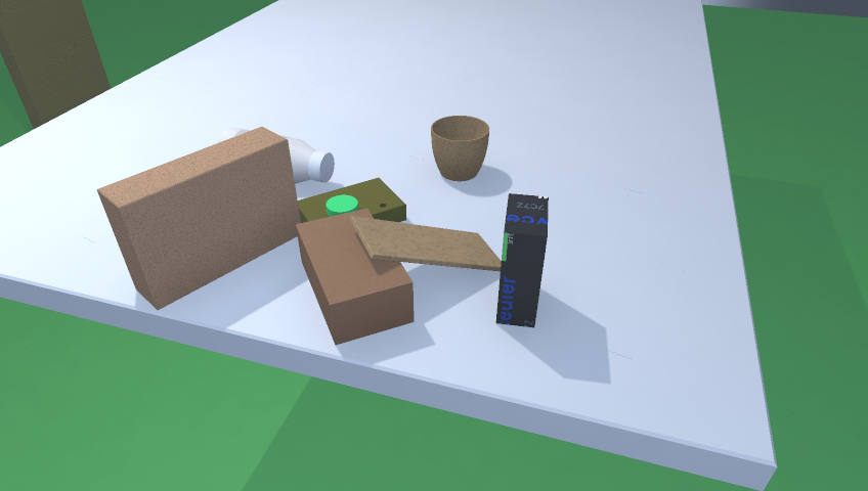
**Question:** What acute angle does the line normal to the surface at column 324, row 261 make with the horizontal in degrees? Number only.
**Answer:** 90

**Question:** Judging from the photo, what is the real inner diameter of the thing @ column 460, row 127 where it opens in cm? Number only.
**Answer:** 5.6

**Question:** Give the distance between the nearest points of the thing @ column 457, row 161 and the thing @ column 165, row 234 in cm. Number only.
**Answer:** 15.4

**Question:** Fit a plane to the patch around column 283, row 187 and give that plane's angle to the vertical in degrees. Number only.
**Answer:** 0

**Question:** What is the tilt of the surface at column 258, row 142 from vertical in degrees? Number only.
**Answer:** 90

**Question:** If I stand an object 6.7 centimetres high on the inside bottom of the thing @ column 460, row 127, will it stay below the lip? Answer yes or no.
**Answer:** no

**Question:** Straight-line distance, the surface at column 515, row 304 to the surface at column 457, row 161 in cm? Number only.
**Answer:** 20.6

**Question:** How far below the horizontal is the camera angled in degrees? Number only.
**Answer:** 37

